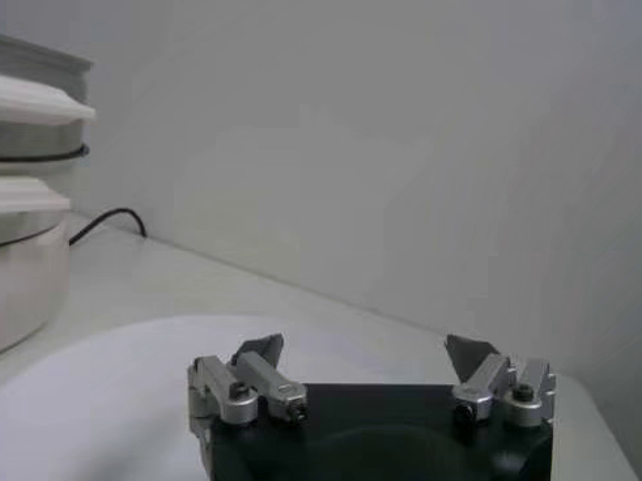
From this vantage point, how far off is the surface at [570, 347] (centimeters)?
The surface at [570, 347] sits about 46.3 cm away.
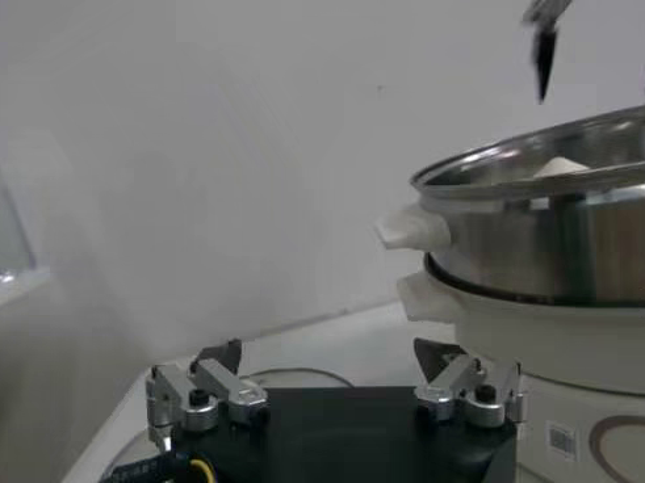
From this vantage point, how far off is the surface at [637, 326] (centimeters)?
The surface at [637, 326] sits about 22.5 cm away.
